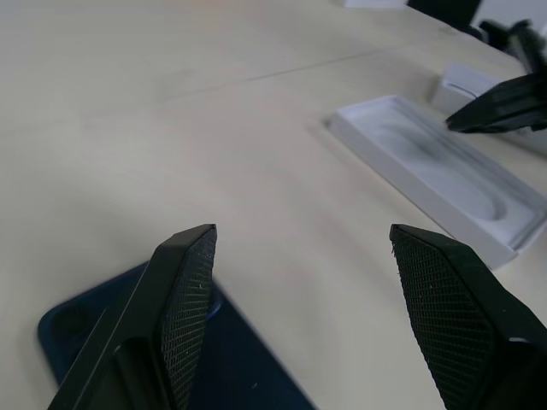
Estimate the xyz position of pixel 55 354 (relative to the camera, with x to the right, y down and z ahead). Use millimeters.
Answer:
(-80, 54, 122)

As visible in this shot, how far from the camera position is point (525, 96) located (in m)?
0.220

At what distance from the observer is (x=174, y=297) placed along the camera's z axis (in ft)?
0.214

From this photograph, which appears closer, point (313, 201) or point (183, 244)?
point (183, 244)

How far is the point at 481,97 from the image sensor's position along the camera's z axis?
23.4 cm

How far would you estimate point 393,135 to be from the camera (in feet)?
0.965

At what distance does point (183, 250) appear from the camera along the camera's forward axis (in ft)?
0.251

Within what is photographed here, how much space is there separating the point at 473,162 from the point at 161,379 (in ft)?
1.032

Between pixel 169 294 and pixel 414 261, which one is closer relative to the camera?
pixel 169 294

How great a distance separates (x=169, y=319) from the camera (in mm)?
62

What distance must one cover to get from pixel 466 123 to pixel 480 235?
8.3 cm

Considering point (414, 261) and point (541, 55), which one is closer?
point (414, 261)

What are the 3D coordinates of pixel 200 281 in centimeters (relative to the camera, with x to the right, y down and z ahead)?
(-1.8, 1.8, 8.4)

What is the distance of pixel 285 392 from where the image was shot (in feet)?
0.441

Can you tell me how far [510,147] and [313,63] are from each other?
0.217 metres

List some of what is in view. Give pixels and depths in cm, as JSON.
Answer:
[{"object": "phone", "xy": [77, 337], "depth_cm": 12.8}]

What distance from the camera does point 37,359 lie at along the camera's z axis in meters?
0.125

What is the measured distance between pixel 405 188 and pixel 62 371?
227 mm
